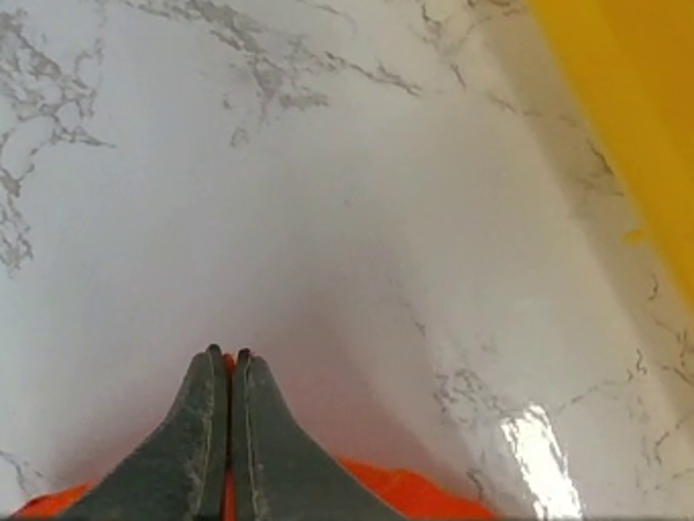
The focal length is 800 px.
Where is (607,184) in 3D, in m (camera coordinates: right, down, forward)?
(0.076, -0.023, 0.246)

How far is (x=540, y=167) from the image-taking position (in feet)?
0.814

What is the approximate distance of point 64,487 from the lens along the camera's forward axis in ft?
0.841

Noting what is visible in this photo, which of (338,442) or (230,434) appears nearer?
(230,434)

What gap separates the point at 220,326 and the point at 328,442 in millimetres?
50

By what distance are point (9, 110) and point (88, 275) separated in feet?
0.210

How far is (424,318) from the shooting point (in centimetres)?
24.9

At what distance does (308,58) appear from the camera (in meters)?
0.254

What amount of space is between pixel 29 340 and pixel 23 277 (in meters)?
0.022

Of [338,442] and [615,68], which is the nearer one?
[615,68]

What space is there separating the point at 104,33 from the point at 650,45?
0.556ft

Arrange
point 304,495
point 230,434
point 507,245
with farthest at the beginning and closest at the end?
point 507,245 → point 230,434 → point 304,495

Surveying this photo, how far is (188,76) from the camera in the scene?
0.256 meters

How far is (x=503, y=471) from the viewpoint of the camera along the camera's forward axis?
0.247m

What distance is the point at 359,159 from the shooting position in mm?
252

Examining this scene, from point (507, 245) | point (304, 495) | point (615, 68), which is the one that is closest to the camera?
point (304, 495)

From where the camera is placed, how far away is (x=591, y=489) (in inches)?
9.64

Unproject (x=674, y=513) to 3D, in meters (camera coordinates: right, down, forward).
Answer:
(0.094, 0.074, 0.243)

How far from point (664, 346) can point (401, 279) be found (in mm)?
78

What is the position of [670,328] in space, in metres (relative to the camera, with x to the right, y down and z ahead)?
(0.093, 0.020, 0.244)

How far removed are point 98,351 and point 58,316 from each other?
0.73 inches

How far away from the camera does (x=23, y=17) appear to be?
0.261m
